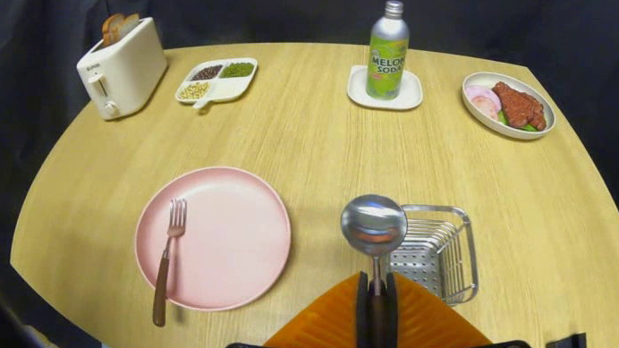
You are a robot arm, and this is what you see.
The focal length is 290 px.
<question>110 centimetres — is pixel <459, 88> closer than that to the camera?
Options: Yes | No</question>
<answer>Yes</answer>
<question>Which sits closer to the camera, the wooden table at <317, 137> or the pink plate at <227, 243>, in this frame?
Options: the wooden table | the pink plate</question>
<answer>the pink plate</answer>
<question>Estimate the true distance between the pink plate at <227, 243> and pixel <532, 21>.
Options: 44.2 centimetres | 88.4 centimetres | 176.8 centimetres</question>
<answer>88.4 centimetres</answer>
<question>Of pixel <536, 301> and pixel <532, 21>, which lies nearer to the camera?
Options: pixel <536, 301> | pixel <532, 21></question>
<answer>pixel <536, 301></answer>
<question>Is it more than 30 centimetres from the camera to pixel <325, 34>?
Options: Yes | No</question>
<answer>Yes</answer>
<question>I'd like the distance from the camera to pixel <546, 68>.
Options: 59.3 centimetres | 100.7 centimetres | 171.1 centimetres</question>
<answer>59.3 centimetres</answer>
<question>What's the distance to pixel <267, 206> from the camera position?
Options: 23.3 centimetres | 10.3 centimetres | 34.9 centimetres | 15.5 centimetres</question>
<answer>34.9 centimetres</answer>
